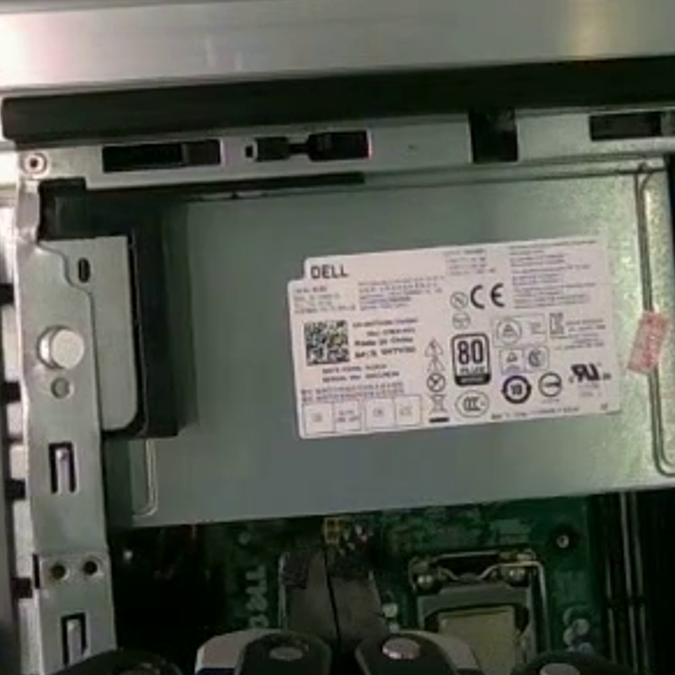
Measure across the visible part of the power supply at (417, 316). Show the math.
Actual span ≈ 11.7 cm
Edge pixels: (184, 334), (672, 298)
Apparent span = sqrt((672 - 184)^2 + (334 - 298)^2) = 489 px
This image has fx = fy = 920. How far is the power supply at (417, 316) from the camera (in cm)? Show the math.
Depth = focal length * actual span / apparent span = 920 * 11.7 / 489 = 22.0 cm
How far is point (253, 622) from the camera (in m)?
0.353
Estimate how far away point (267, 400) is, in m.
0.216
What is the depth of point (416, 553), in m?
0.354
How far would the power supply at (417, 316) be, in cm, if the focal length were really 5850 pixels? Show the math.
Depth = focal length * actual span / apparent span = 5850 * 11.7 / 489 = 140.0 cm
